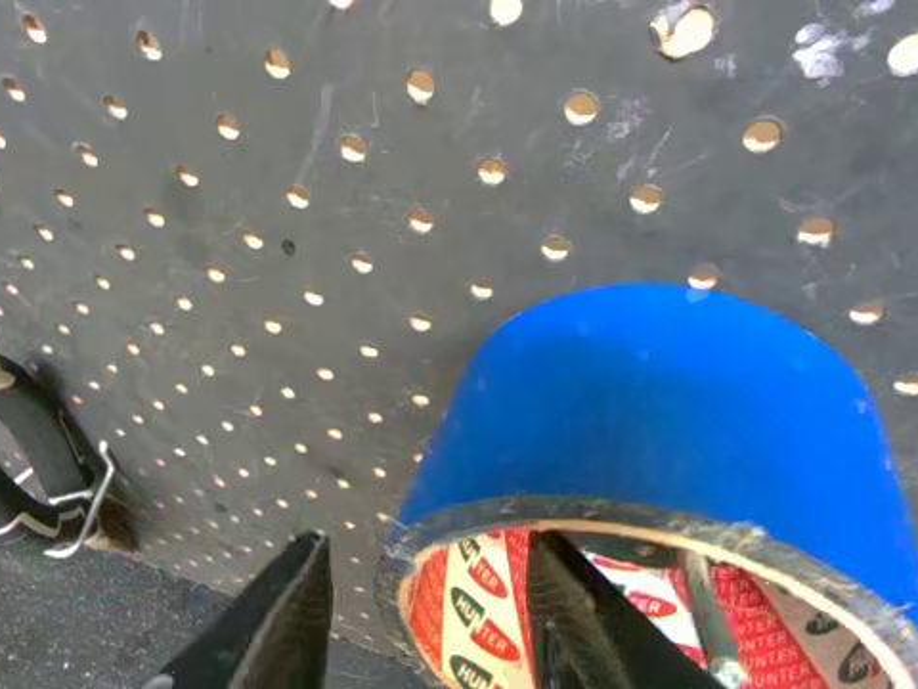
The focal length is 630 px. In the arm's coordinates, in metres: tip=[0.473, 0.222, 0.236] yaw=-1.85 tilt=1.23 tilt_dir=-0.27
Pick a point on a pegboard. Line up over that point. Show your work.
Pegboard: pixel (301, 230)
Spot straight below the gripper: (430, 542)
Error right in the image ~ -0.028 m
Error up in the image ~ 0.062 m
Image right, in the arm's axes = (cos(yaw), sin(yaw)) = (cos(-1.85), sin(-1.85)) = (-0.276, -0.961)
Image up, in the arm's axes = (-sin(yaw), cos(yaw)) = (0.961, -0.276)
Move = error right * image right + error up * image up = -0.028 * (-0.276, -0.961) + 0.062 * (0.961, -0.276) = (0.067, 0.010) m
Goal = tip + move = (0.473, 0.222) + (0.067, 0.010) = (0.540, 0.232) m
Length of the move = sqrt(0.067**2 + 0.010**2) = 0.068 m
Lined up before moving (within 0.02 m)? 0.068 >= 0.02, so no
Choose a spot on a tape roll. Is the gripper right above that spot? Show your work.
Tape roll: pixel (662, 422)
Spot straight below the gripper: (430, 542)
Error right in the image ~ 0.032 m
Error up in the image ~ 0.006 m
Image right, in the arm's axes = (cos(yaw), sin(yaw)) = (cos(-1.85), sin(-1.85)) = (-0.276, -0.961)
Image up, in the arm's axes = (-sin(yaw), cos(yaw)) = (0.961, -0.276)
Move = error right * image right + error up * image up = 0.032 * (-0.276, -0.961) + 0.006 * (0.961, -0.276) = (-0.003, -0.032) m
Goal = tip + move = (0.473, 0.222) + (-0.003, -0.032) = (0.470, 0.190) m
Length of the move = sqrt((-0.003)**2 + (-0.032)**2) = 0.032 m
Lined up (within 0.02 m)? 0.032 >= 0.02, so no
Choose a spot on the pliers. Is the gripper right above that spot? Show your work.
Pliers: pixel (48, 431)
Spot straight below the gripper: (430, 542)
Error right in the image ~ -0.143 m
Error up in the image ~ 0.082 m
Image right, in the arm's axes = (cos(yaw), sin(yaw)) = (cos(-1.85), sin(-1.85)) = (-0.276, -0.961)
Image up, in the arm's axes = (-sin(yaw), cos(yaw)) = (0.961, -0.276)
Move = error right * image right + error up * image up = -0.143 * (-0.276, -0.961) + 0.082 * (0.961, -0.276) = (0.118, 0.115) m
Goal = tip + move = (0.473, 0.222) + (0.118, 0.115) = (0.591, 0.337) m
Length of the move = sqrt(0.118**2 + 0.115**2) = 0.165 m
Lined up (within 0.02 m)? 0.165 >= 0.02, so no
